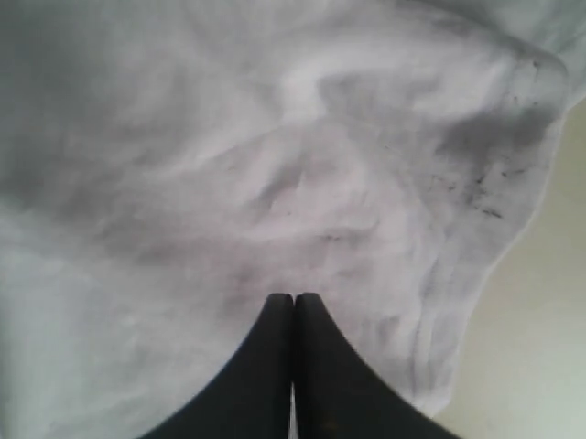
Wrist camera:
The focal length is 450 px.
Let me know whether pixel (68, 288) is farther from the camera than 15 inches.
no

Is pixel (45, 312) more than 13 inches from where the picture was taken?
no

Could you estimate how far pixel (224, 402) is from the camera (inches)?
2.7

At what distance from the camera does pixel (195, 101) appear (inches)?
6.0

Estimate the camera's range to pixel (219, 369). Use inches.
6.8

